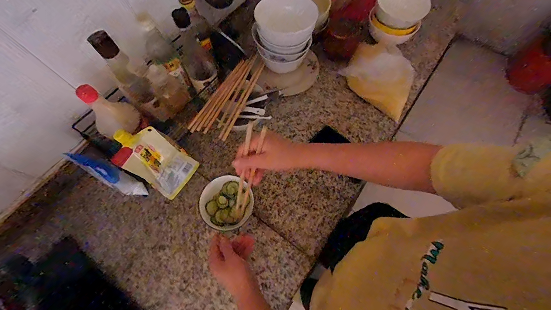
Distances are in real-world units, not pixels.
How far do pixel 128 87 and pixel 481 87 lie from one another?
791 mm

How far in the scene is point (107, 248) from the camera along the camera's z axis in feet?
1.740

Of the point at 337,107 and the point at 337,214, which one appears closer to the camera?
the point at 337,214

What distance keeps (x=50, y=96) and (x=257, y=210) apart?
0.499m

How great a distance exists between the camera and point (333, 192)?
0.573m

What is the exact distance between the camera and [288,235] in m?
0.538

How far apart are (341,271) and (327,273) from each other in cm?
5.4

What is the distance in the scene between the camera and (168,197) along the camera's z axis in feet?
1.815

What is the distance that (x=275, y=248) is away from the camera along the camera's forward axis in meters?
0.528

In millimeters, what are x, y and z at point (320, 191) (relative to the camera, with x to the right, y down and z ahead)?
(111, 88, 574)

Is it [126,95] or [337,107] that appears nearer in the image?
[126,95]

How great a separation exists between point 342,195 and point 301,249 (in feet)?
0.528

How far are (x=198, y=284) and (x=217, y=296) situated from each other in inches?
1.89

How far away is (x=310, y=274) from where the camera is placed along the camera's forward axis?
1.668ft

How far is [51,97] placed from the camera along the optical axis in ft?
1.616

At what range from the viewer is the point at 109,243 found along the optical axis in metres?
0.536

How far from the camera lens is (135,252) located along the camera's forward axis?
52.9 centimetres

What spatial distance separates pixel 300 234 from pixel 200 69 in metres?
0.468

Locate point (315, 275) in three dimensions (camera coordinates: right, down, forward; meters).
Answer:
(0.086, 0.260, 0.507)

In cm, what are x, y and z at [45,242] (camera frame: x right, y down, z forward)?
(-48.8, 18.6, 50.0)

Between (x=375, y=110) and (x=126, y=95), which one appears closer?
(x=126, y=95)
